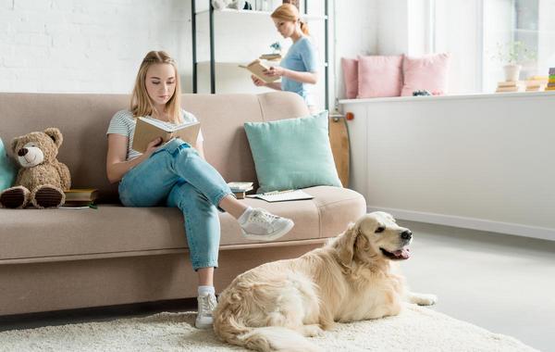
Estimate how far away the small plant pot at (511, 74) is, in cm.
472.3
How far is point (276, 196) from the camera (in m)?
3.186
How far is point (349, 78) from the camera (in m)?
5.992
